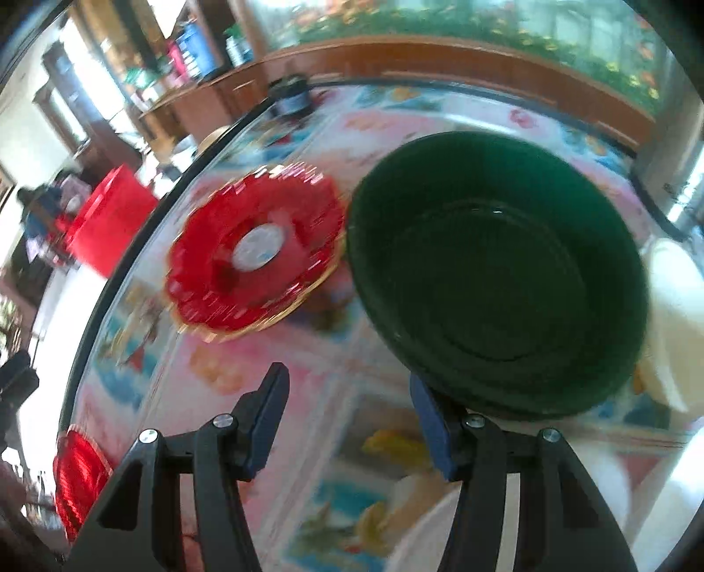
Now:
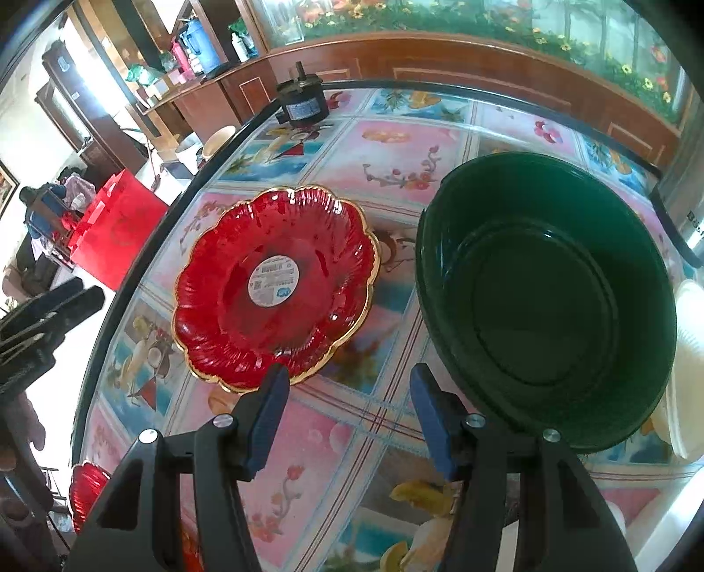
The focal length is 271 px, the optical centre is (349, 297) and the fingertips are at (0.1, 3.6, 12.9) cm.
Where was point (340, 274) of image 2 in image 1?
[316, 238]
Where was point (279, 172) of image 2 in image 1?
[268, 158]
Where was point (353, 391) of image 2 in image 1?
[325, 340]
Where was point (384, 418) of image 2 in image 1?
[356, 365]
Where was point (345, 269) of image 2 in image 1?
[320, 233]
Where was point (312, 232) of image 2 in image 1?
[293, 204]
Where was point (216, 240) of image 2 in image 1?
[207, 214]
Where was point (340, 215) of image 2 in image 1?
[319, 187]
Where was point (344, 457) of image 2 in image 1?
[318, 407]
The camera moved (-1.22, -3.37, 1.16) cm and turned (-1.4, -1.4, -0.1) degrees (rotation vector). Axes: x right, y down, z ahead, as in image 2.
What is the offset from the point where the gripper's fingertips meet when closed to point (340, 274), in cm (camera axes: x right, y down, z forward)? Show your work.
Same point in image 1: (316, 238)
Lens distortion: small
Corrected for the turn = (316, 238) rotated by (1.4, 1.4, 0.1) degrees = (323, 231)
Shift in y = 231 − 274 = -43 px
Pixels from centre = 231 − 297 = -66 px
Depth = (focal length × move down − pixels from centre × move ahead) / shift = (271 × (-3.37) − (-66) × 1.16) / (-43) = (-913.27 − (-76.56)) / (-43) = -836.71 / (-43) = 19.5 cm
Right of the camera = (x − centre x) × depth / focal length = (340 − 349) × 19.5 / 271 = -0.6 cm
Down from the camera = (y − centre y) × depth / focal length = (274 − 297) × 19.5 / 271 = -1.7 cm
Offset = (right, down, depth) − fingertips = (-0.6, -1.7, 19.5) − (0.1, 3.6, 12.9) = (-0.7, -5.3, 6.6) cm
Is that point where the fingertips would close? no
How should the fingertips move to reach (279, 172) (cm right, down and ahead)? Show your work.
Same point in image 1: (268, 158)
Lens distortion: too large to triangulate
Estimated depth ≈ 26.3 cm
Right of the camera ≈ -7.6 cm
Down from the camera ≈ -13.5 cm
Offset = (right, down, depth) − fingertips = (-7.6, -13.5, 26.3) − (0.1, 3.6, 12.9) = (-7.7, -17.1, 13.4) cm
Is that point where the fingertips would close? no
